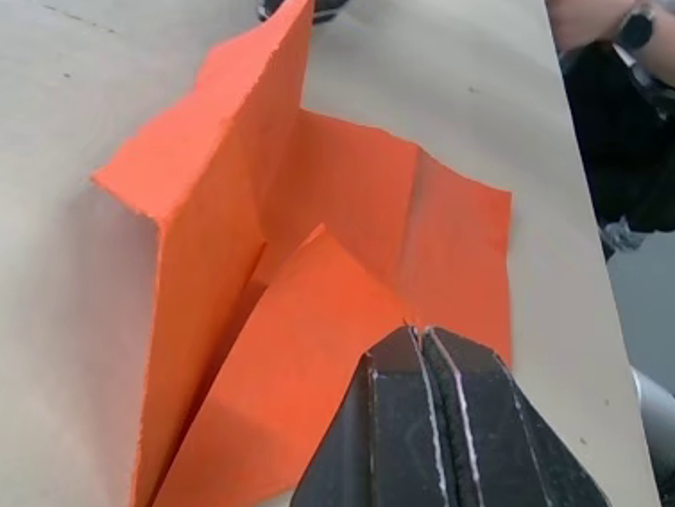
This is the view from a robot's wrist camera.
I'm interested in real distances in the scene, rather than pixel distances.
A straight line from the point at (622, 432) to the point at (4, 49) would be 7.7 inches long.
Measured in 3D, the distance from the point at (468, 251) to the point at (414, 291) is 1.3 inches.
The Euclidean distance from the point at (43, 301) to the point at (496, 457) measures 4.4 inches.
The camera sees the point at (43, 301) at a depth of 5.8 inches.
From the viewpoint of this photo, the point at (468, 251) is 8.4 inches away.
